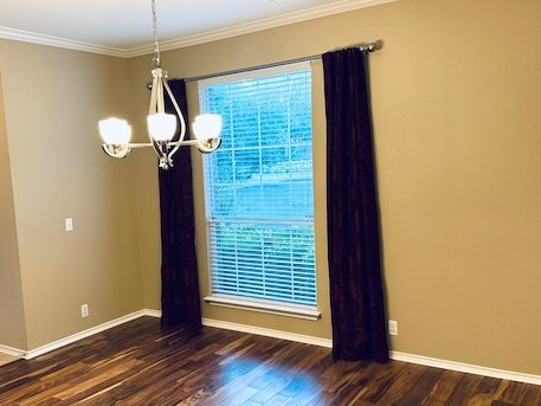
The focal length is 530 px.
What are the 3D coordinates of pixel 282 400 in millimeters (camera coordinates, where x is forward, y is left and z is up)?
(3464, -77, -1309)

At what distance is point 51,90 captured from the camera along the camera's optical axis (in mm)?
4541

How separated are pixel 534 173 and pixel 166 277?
128 inches

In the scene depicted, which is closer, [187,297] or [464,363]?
[464,363]

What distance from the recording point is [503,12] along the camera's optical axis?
140 inches

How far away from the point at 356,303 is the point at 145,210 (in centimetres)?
242

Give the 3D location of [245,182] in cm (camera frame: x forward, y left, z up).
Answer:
(472, 22, 18)

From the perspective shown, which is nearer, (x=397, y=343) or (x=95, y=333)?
(x=397, y=343)

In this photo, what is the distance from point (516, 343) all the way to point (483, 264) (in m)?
0.57

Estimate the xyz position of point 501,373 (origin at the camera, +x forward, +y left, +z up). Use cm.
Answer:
(372, -159, -118)

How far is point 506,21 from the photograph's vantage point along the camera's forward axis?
3544 millimetres

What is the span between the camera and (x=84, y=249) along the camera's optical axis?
15.8 feet

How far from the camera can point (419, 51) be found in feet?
12.5

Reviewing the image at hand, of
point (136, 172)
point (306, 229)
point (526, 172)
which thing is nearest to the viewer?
point (526, 172)

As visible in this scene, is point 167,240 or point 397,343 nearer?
point 397,343

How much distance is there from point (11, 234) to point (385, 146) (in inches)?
121

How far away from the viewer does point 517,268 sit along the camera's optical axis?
142 inches

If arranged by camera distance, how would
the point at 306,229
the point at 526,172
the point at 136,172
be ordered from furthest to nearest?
the point at 136,172 > the point at 306,229 > the point at 526,172

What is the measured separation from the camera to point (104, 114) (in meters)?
5.02

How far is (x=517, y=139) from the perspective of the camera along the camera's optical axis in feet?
11.6

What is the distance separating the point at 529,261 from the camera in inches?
141

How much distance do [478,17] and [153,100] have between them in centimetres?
230

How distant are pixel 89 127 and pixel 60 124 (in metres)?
0.30
